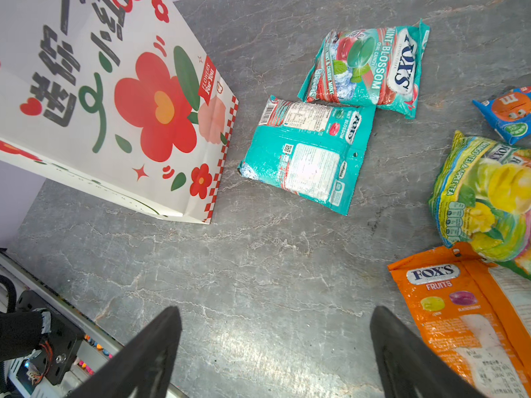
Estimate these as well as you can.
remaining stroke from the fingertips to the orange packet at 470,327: 50 mm
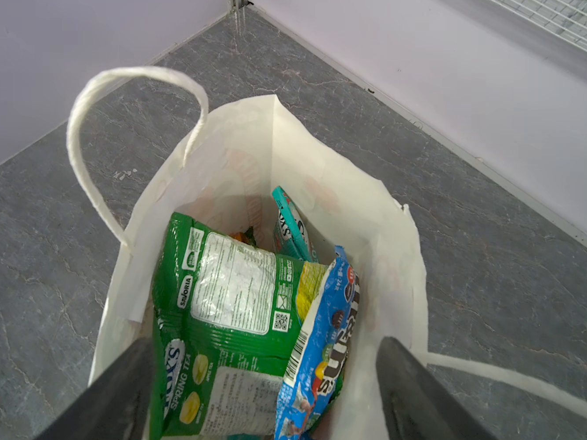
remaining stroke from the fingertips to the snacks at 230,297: 92 mm
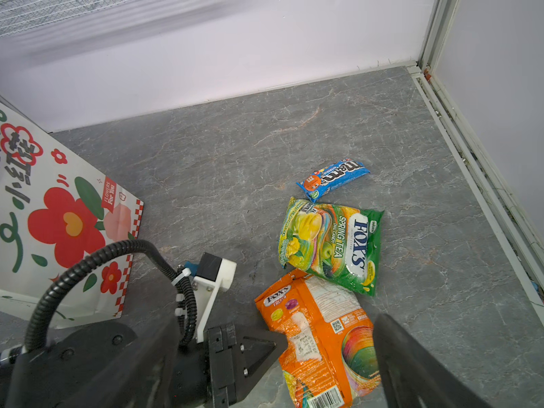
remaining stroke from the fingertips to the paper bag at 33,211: 180 mm
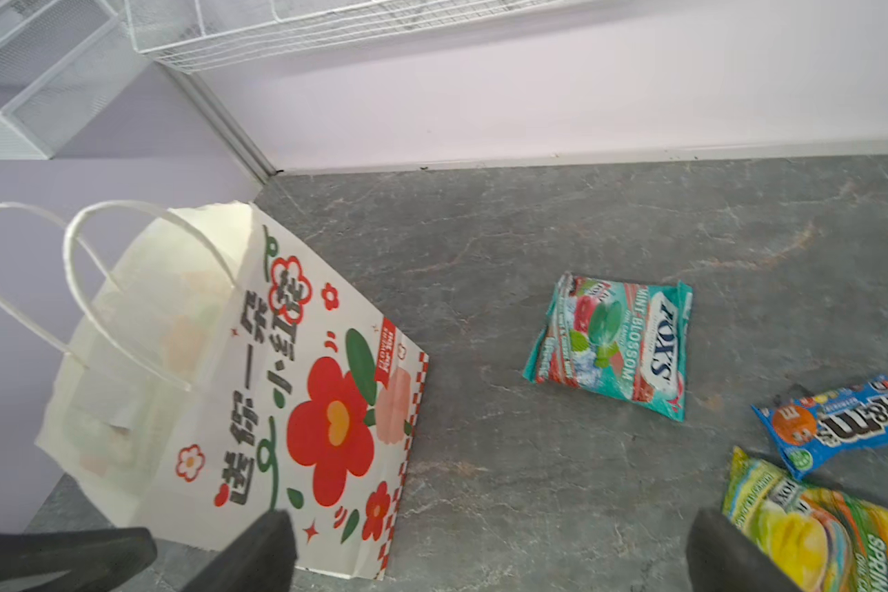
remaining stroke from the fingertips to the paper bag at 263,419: 175 mm
